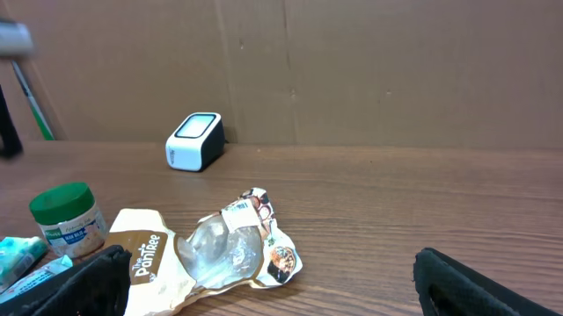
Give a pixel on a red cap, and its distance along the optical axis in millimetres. I can't see the red cap here.
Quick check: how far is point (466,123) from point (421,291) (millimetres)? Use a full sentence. From point (466,123) to point (421,291) it is 551 mm.
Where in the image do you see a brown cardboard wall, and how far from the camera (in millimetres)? (369,71), 543 mm
